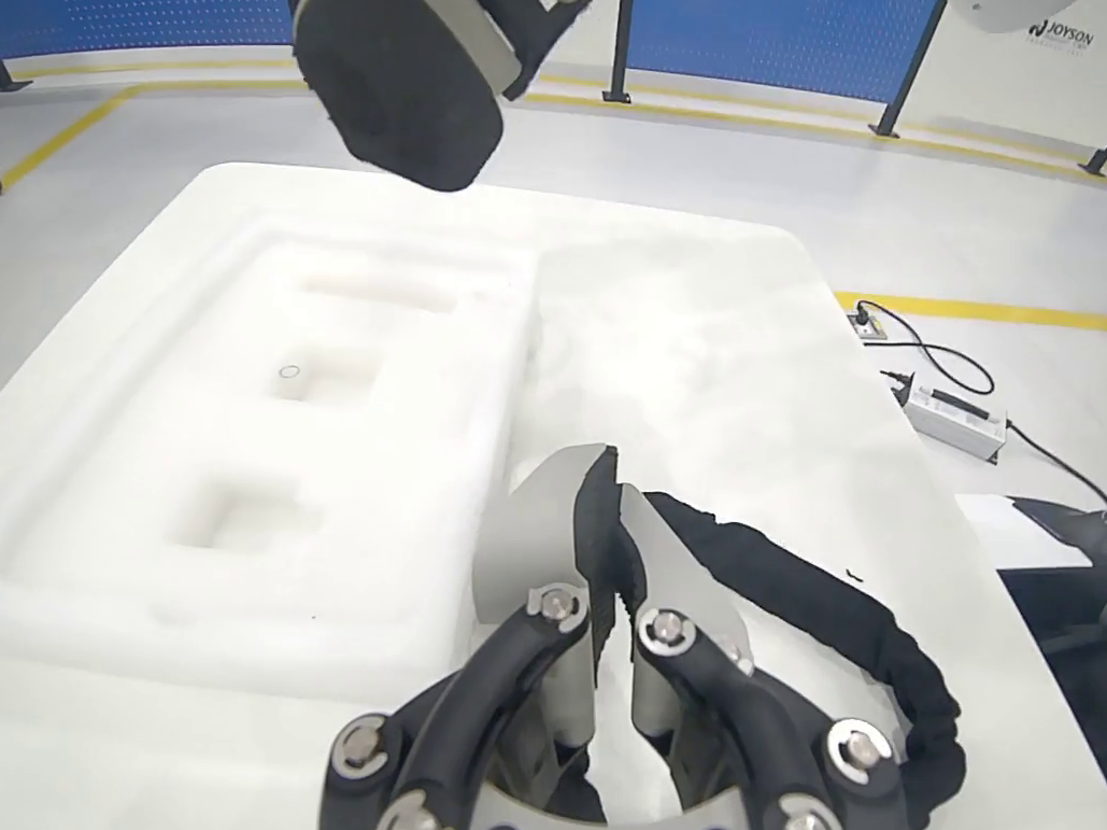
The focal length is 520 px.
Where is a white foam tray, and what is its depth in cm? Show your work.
Location: (258, 498)
Edge pixels: (65, 411), (487, 496)
Size in pixels = sqrt((487 - 65)^2 + (496 - 411)^2) = 430 px
Physical size ≈ 19.7 cm
Distance from the camera = focal length * physical size / size in pixels = 520 * 19.7 / 430 = 23.8 cm
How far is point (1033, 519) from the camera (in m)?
0.669
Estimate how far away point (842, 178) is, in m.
2.240
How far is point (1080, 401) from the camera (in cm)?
146.9
